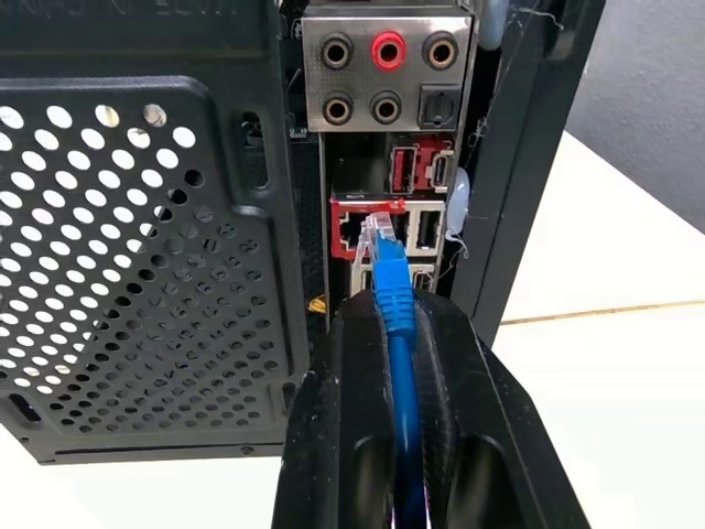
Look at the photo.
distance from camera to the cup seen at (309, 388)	Not in view
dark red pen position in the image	Not in view
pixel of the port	(356, 231)
